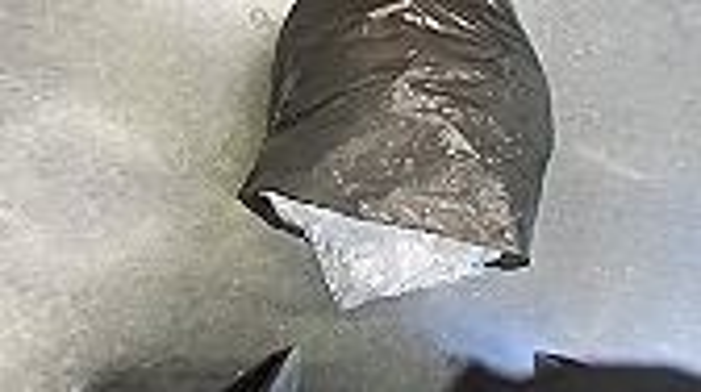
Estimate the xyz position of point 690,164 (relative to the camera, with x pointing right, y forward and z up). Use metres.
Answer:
(0.758, 0.842, 0.070)

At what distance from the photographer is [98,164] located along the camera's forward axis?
39.2 cm

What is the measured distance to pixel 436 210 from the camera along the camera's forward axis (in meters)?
0.26

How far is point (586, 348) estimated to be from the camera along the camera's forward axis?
2.522 feet

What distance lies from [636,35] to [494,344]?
627 millimetres

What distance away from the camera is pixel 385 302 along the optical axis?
550mm

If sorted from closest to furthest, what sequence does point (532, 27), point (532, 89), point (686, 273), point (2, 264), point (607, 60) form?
point (532, 89) → point (2, 264) → point (532, 27) → point (607, 60) → point (686, 273)

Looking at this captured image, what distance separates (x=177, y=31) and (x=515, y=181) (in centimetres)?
37.1

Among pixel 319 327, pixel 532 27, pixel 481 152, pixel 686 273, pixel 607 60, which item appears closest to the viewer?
pixel 481 152

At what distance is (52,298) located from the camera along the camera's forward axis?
39.0 centimetres

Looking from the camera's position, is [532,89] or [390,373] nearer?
[532,89]

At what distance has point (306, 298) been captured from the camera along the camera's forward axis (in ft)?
1.63

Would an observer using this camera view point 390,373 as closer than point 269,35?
No

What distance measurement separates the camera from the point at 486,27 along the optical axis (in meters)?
0.30

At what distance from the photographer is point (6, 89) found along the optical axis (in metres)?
0.35

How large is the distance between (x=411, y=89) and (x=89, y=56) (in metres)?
0.33

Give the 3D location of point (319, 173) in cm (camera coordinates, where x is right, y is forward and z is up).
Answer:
(-2.2, 27.3, 1.7)

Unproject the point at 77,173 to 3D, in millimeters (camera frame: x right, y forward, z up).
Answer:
(-278, 385, 24)

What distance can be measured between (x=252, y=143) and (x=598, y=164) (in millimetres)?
645

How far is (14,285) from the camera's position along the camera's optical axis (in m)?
0.38

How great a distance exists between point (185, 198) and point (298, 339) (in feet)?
0.77

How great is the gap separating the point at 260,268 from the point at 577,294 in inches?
24.54

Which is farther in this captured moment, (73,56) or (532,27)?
(532,27)
